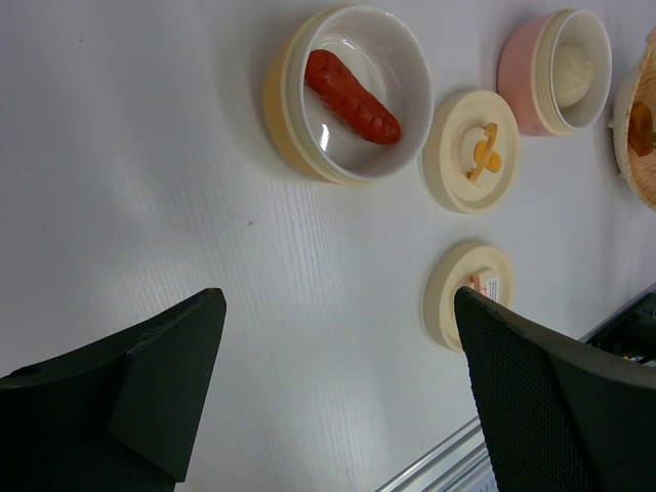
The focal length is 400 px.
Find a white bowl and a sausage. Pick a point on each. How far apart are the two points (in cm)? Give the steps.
White bowl: at (370, 40), depth ≈ 28.1 cm
Sausage: at (359, 110), depth ≈ 26.8 cm
Gap in the image plane ≈ 5.5 cm
Depth gap = 28.1 - 26.8 = 1.3 cm
Total distance = √(gap in the image plane² + depth gap²) = √(5.5² + 1.3²) = 5.7 cm
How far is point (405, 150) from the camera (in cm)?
29.0
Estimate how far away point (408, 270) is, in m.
0.37
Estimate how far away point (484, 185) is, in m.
0.39
